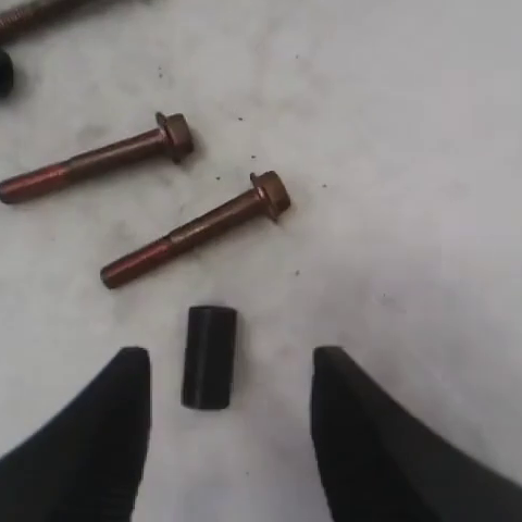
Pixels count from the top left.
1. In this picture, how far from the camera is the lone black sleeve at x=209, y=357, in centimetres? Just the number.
18.9
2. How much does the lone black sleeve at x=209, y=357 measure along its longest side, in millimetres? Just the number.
36
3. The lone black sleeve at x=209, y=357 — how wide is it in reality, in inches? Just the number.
0.7
